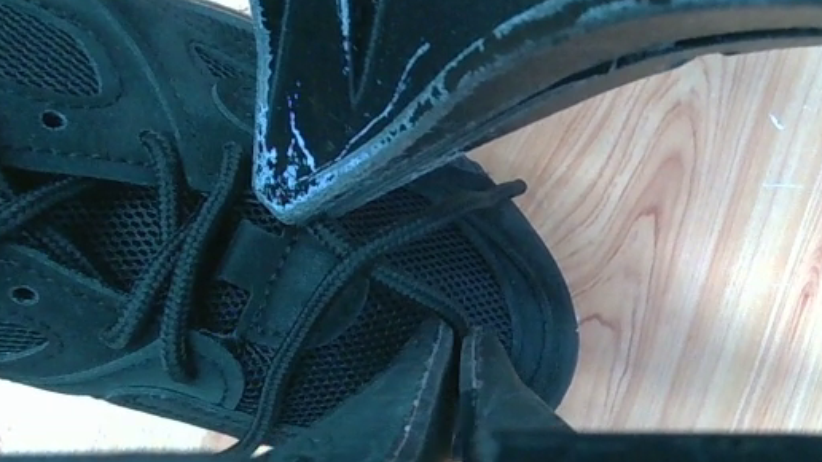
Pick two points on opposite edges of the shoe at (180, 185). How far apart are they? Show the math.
Actual size ≈ 9.3 cm
Opposite edges: (123, 405), (227, 11)
Size in the image = √((227 - 123)² + (405 - 11)²) = 407 px
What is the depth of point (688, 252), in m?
0.237
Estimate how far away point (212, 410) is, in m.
0.138
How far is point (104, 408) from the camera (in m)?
0.198
